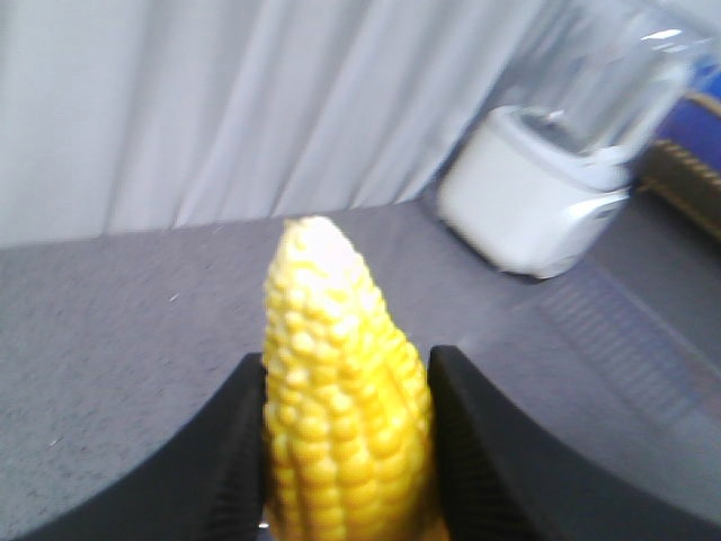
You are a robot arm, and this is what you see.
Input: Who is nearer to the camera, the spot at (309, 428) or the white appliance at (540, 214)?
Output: the spot at (309, 428)
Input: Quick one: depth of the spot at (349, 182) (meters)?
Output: 0.743 m
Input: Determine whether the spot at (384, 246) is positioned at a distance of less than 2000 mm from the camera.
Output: yes
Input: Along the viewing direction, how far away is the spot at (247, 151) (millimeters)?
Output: 594 mm
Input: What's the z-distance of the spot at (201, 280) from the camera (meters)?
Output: 0.561 m
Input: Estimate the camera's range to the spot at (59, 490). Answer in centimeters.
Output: 37.5 cm
